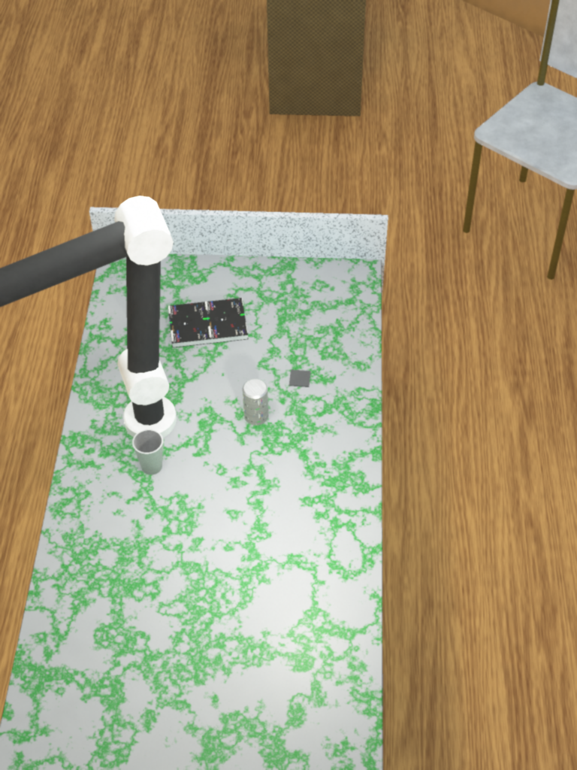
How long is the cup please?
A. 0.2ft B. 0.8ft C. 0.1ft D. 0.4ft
D.
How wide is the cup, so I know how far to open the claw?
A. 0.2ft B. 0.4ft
A.
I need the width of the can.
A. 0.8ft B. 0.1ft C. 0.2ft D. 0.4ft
C.
